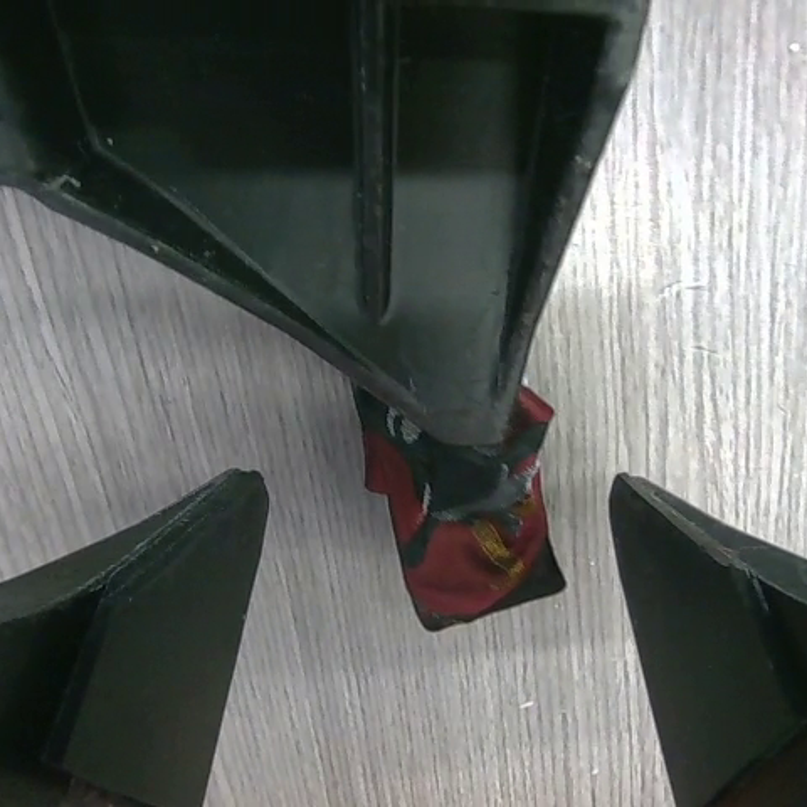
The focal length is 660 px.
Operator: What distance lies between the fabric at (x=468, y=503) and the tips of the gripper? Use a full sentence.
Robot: The separation between the fingertips and the fabric at (x=468, y=503) measures 23 millimeters.
